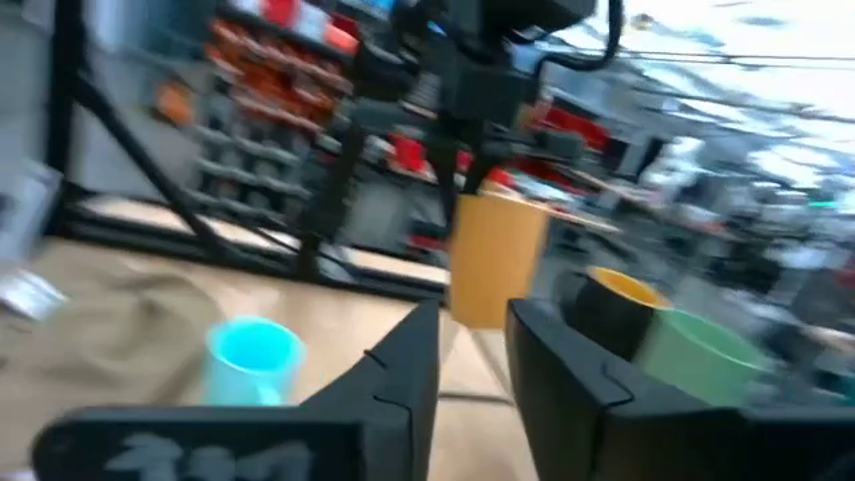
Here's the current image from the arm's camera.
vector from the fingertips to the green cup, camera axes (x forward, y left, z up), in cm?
24.6, -21.2, -7.5
